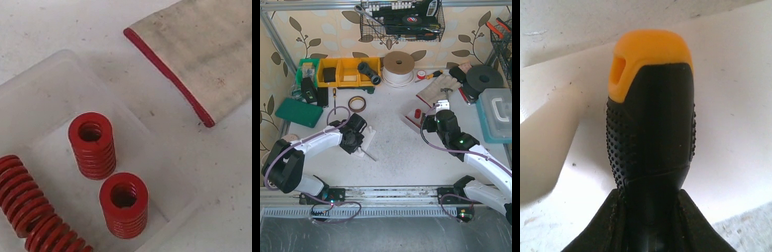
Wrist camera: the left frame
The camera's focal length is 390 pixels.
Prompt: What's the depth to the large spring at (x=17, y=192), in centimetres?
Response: 26.5 centimetres

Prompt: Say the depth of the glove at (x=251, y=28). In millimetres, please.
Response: 350 millimetres

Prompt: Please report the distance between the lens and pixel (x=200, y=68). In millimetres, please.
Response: 331 millimetres

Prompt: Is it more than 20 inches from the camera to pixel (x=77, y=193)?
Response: No

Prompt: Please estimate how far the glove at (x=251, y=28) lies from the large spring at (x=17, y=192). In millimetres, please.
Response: 248 millimetres

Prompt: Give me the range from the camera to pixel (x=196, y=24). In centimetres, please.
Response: 36.5 centimetres

